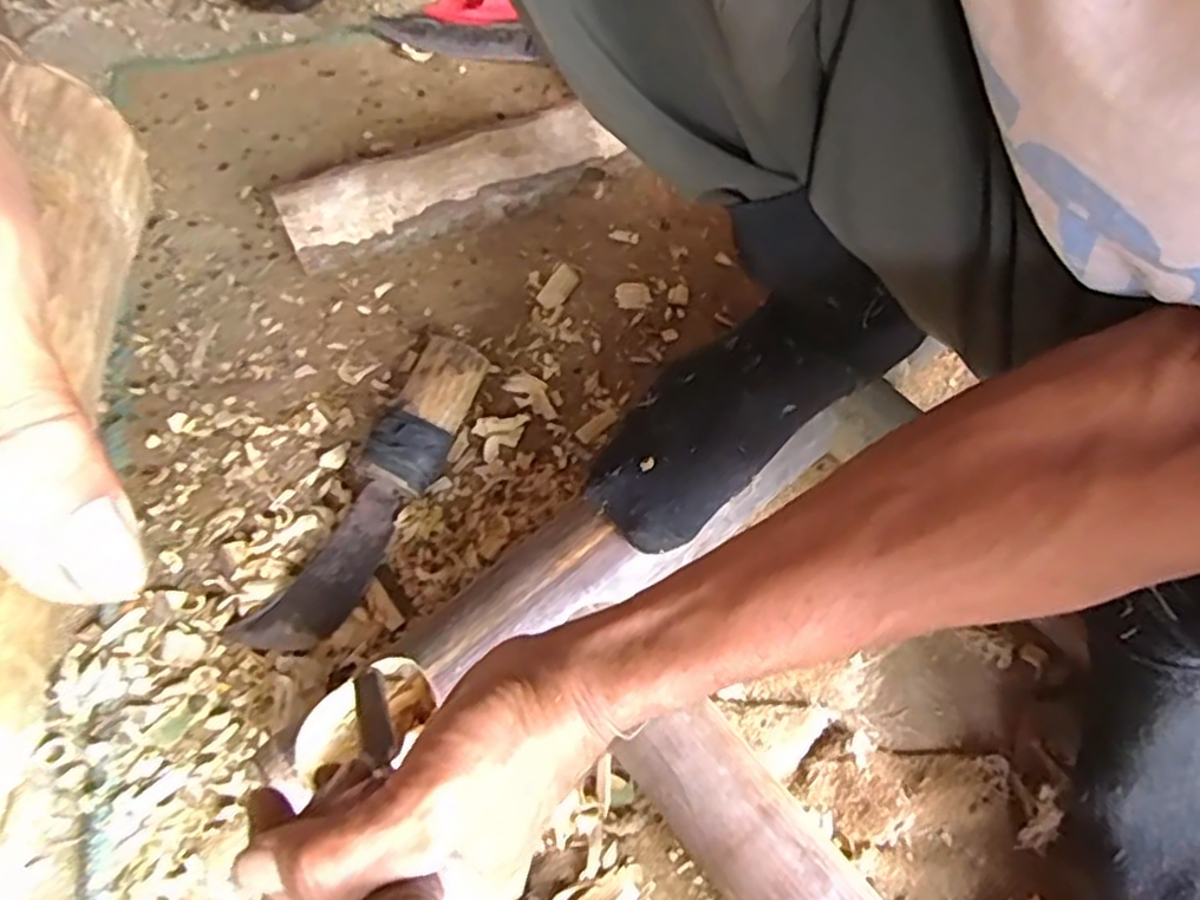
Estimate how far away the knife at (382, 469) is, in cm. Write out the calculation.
Opposite edges: (479, 352), (268, 649)
Real size across the line of sight ≈ 24.3 cm
Size in pixels = √((479 - 268)² + (649 - 352)²) = 364 px
Focal length ≈ 790 px
Depth = focal length × real size / size in pixels = 790 × 24.3 / 364 = 52.7 cm
